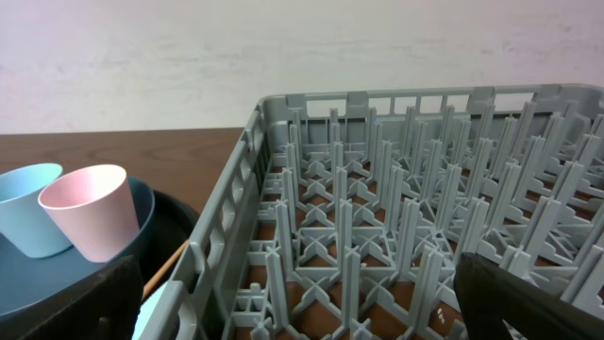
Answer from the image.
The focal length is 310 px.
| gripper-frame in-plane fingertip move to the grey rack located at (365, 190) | right: 8.1 cm; down: 11.3 cm |
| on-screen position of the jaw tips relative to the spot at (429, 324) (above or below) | above |
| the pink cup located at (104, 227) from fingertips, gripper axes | left: 18.6 cm; down: 9.9 cm; forward: 16.6 cm |
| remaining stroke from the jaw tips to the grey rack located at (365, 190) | 26.6 cm |
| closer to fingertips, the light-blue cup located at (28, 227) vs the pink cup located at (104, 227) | the pink cup |
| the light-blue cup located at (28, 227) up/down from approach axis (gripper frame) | down: 11.0 cm |
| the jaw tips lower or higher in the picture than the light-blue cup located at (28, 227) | lower |
